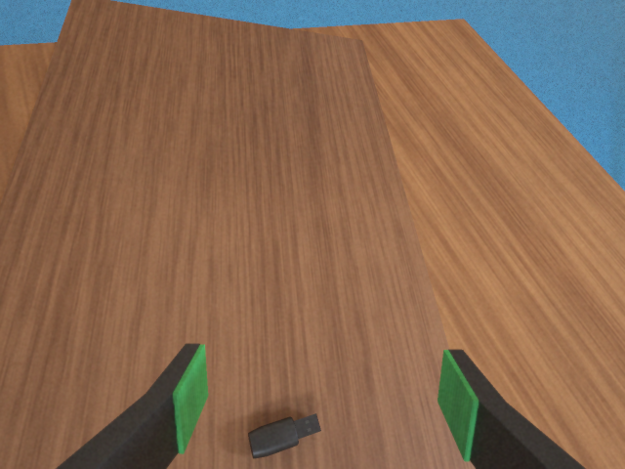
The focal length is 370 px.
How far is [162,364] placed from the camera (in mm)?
185

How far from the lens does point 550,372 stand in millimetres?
234

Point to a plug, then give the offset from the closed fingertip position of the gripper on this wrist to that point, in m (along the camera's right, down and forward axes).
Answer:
(281, 435), offset (-0.017, 0.054, 0.066)

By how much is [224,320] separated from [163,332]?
0.031 meters

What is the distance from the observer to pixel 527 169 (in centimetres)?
33.0

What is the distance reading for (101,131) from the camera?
0.245 m

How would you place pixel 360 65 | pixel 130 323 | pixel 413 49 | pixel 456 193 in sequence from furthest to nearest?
1. pixel 413 49
2. pixel 360 65
3. pixel 456 193
4. pixel 130 323

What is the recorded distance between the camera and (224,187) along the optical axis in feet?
0.806

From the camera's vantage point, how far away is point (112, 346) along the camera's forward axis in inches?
7.24

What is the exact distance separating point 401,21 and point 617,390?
202.7 centimetres

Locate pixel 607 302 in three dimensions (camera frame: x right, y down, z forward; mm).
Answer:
(219, 50, 274)

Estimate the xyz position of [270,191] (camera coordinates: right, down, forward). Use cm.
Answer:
(-2.8, -3.0, 25.3)

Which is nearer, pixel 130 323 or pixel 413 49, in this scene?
pixel 130 323

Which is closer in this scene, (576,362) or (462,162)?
(576,362)

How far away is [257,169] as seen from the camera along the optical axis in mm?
259

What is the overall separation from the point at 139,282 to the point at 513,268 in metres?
0.250

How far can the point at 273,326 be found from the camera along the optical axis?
0.680 feet

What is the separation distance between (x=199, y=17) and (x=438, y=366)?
341 mm
